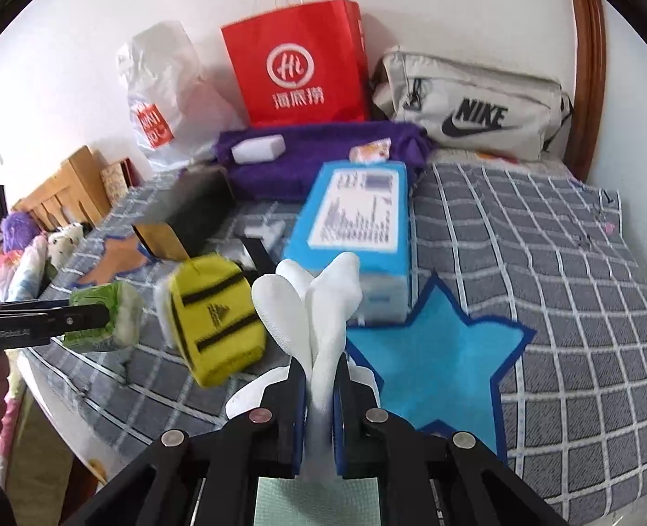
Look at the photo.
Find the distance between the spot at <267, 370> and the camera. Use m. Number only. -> 0.197
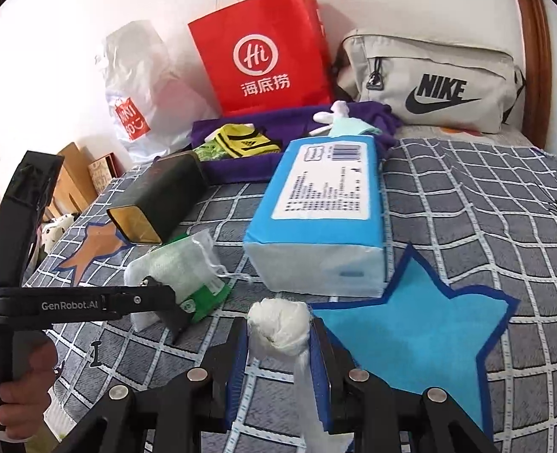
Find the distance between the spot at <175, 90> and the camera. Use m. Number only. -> 0.459
